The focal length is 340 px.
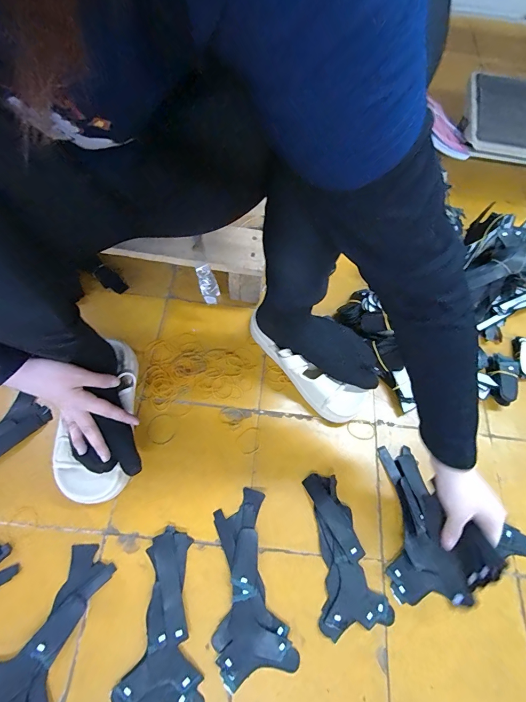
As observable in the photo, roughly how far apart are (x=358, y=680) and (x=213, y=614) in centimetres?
20.0

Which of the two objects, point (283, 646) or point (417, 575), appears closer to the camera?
point (283, 646)

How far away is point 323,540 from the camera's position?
0.50m

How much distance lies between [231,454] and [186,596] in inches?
7.55

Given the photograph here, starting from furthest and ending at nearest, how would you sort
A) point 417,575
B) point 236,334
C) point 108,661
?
point 236,334 → point 417,575 → point 108,661

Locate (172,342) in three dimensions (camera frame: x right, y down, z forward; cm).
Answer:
(-16.4, -1.6, 62.3)

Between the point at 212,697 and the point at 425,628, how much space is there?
28.8cm

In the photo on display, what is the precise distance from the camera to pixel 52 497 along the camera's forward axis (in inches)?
19.89

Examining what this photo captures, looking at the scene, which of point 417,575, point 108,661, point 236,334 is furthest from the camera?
point 236,334

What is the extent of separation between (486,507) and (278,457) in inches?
11.02

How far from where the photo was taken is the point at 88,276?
0.64 m

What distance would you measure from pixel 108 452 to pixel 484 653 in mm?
565

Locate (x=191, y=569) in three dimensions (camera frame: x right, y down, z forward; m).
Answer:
(-0.098, 0.301, 0.474)

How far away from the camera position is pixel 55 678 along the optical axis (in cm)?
41.5

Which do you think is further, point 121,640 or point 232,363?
point 232,363

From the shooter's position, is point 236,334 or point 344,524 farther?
point 236,334

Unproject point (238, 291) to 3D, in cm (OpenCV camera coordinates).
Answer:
(-4.5, -10.8, 63.4)

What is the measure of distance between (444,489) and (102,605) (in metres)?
0.46

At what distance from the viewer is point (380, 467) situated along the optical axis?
554 millimetres

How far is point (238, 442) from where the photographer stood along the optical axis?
559 millimetres

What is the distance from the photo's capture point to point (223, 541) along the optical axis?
49.2 centimetres

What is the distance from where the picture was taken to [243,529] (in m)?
0.50

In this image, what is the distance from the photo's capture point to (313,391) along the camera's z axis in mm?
556
